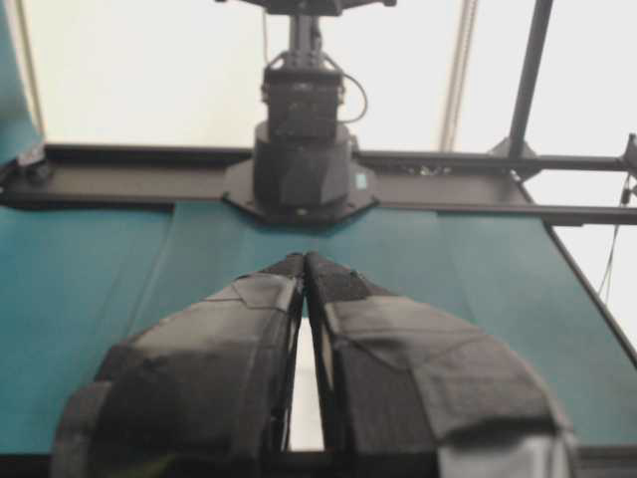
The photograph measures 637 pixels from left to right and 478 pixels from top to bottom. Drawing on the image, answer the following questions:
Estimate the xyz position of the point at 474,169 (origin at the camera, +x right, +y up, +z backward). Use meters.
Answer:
(0.240, 0.094, -0.909)

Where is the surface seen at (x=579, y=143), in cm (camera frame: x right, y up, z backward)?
(59.4, 19.9, -137.5)

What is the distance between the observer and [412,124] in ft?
4.43

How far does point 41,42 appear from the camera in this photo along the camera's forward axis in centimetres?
131.1

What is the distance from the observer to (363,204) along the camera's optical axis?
76.9 centimetres

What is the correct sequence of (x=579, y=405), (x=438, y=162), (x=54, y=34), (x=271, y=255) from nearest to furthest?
(x=579, y=405)
(x=271, y=255)
(x=438, y=162)
(x=54, y=34)

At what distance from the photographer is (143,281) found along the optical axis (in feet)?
2.10

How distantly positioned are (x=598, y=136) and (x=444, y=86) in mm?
366

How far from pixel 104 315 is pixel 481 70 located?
3.247 ft

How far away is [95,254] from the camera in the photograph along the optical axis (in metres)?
0.69

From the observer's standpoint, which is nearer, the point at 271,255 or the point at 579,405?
the point at 579,405

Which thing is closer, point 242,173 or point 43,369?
point 43,369

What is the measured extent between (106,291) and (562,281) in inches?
18.29

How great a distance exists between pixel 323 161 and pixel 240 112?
2.256ft

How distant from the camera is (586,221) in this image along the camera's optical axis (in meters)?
0.77

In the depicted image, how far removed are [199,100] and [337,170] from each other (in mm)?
700

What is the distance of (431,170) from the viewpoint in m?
0.91

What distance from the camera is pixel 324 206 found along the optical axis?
29.69 inches

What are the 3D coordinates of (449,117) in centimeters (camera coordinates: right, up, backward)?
(30.1, 25.0, -133.9)

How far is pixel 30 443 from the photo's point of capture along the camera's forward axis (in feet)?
1.49

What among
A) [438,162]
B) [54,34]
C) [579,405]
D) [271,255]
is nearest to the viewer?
[579,405]

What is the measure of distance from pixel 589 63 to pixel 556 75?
0.07 meters

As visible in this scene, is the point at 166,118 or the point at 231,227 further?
the point at 166,118
